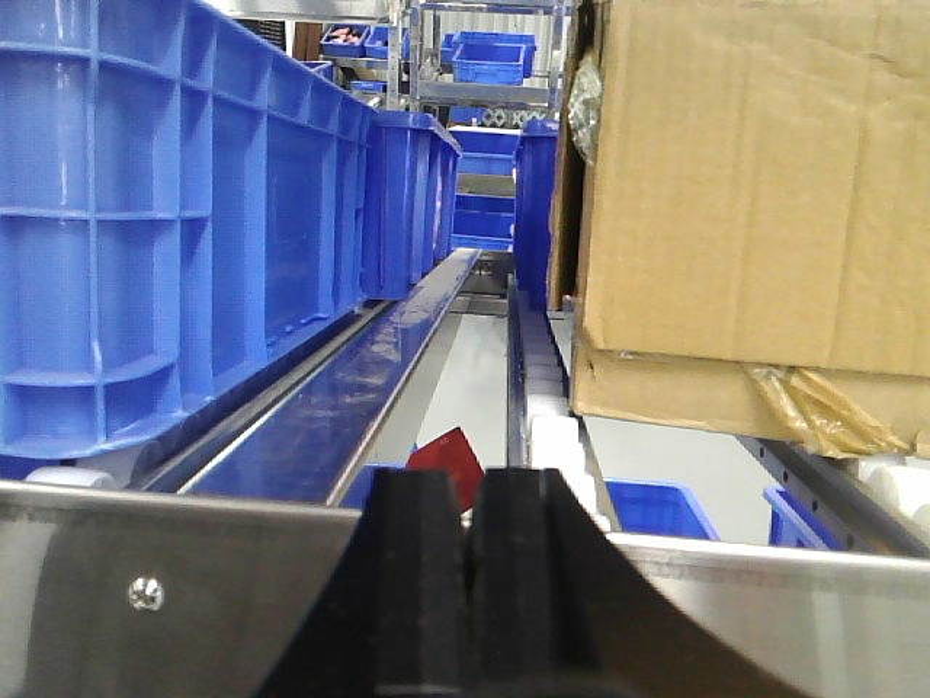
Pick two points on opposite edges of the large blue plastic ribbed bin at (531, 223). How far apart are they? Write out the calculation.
Physical size ≈ 16.1 cm
Edge pixels: (527, 290), (538, 119)
Size in pixels = √((538 - 527)² + (290 - 119)²) = 171 px
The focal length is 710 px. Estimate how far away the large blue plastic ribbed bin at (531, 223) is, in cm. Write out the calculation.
Distance from the camera = focal length · physical size / size in pixels = 710 · 16.1 / 171 = 66.8 cm
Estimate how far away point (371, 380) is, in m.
0.39
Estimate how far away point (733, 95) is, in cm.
30.0
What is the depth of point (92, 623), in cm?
18.9
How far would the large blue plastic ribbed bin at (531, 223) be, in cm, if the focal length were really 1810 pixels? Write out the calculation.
Distance from the camera = focal length · physical size / size in pixels = 1810 · 16.1 / 171 = 170.4 cm
